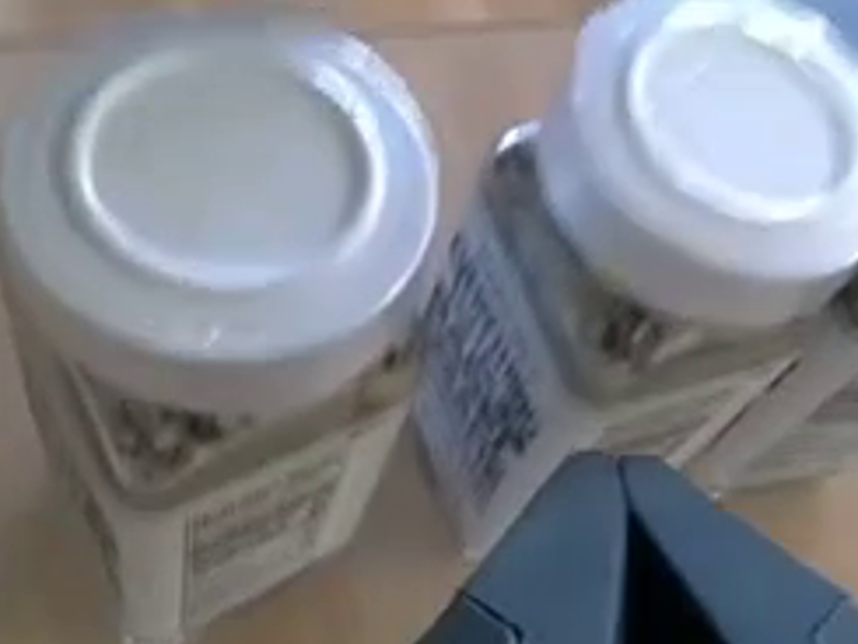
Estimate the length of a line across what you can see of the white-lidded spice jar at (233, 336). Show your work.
Real span ≈ 4.0 cm
Edges: (15, 336), (411, 336)
Apparent span = 411 − 15 = 396 px
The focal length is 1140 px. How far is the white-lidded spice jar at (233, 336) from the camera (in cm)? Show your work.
Depth = focal length × real span / apparent span = 1140 × 4.0 / 396 = 11.5 cm
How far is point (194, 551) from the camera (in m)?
0.150
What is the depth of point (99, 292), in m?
0.107
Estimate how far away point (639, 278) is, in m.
0.134
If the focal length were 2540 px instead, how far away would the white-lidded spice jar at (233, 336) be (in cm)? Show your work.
Depth = focal length × real span / apparent span = 2540 × 4.0 / 396 = 25.7 cm
